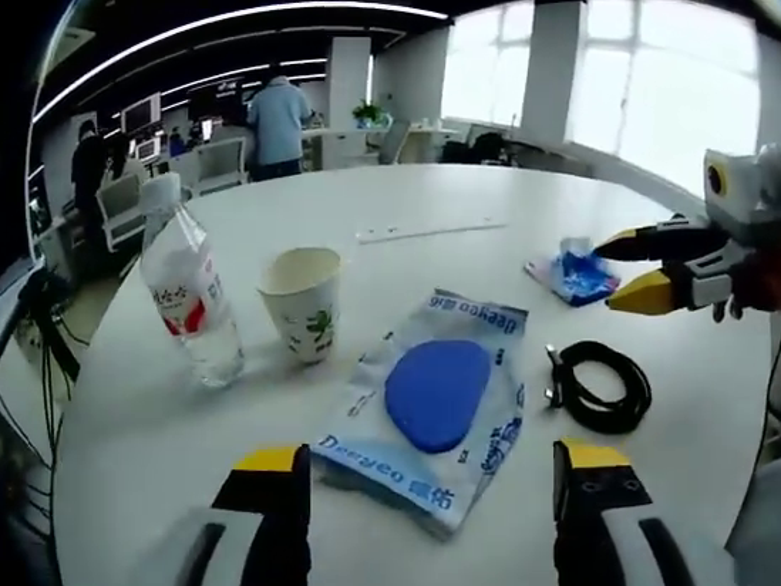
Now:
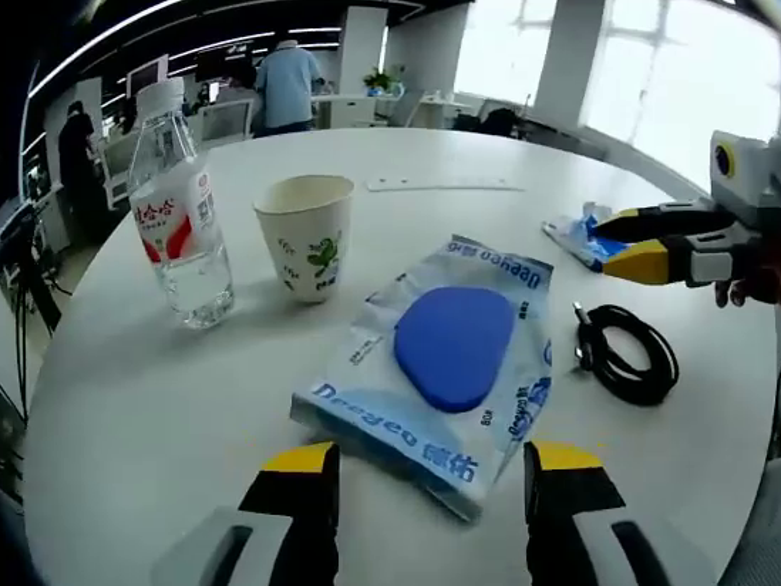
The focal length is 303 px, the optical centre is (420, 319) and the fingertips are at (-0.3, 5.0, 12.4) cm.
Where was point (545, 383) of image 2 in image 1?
[517, 423]
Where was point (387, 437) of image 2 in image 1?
[379, 477]
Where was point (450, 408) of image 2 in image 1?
[432, 450]
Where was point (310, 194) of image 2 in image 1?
[305, 272]
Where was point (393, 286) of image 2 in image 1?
[382, 345]
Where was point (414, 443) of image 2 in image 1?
[401, 480]
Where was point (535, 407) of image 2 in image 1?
[507, 445]
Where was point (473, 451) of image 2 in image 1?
[450, 485]
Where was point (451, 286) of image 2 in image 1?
[434, 340]
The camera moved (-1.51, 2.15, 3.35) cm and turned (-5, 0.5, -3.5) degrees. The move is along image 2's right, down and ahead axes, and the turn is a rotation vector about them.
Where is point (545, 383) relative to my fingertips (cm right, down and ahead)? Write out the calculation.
In image 1: (517, 423)
Lens distortion: small
Without the rotation = (517, 423) rotated by (5, -0.5, 3.5) degrees = (506, 399)
Shift in x = 506 - 545 = -39 px
Pixels from centre = 506 - 420 = 86 px
Depth = (focal length * move right - pixels from centre * move ahead) / shift = (303 * (-1.51) - 86 * 3.35) / (-39) = (-457.53 - 288.1) / (-39) = -745.63 / (-39) = 19.1 cm
Right of the camera: about 8.5 cm
Down from the camera: about 4.4 cm
Offset = (right, down, depth) - fingertips = (8.5, 4.4, 19.1) - (-0.3, 5.0, 12.4) = (8.8, -0.6, 6.7) cm
If I closed now, would that point be between the fingertips? no
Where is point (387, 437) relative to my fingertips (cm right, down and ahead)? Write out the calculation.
In image 1: (379, 477)
Lens distortion: too large to triangulate
Estimated depth: about 12.7 cm
Right of the camera: about -1.5 cm
Down from the camera: about 5.3 cm
Offset = (right, down, depth) - fingertips = (-1.5, 5.3, 12.7) - (-0.3, 5.0, 12.4) = (-1.2, 0.3, 0.3) cm
If I closed now, would that point be between the fingertips? yes
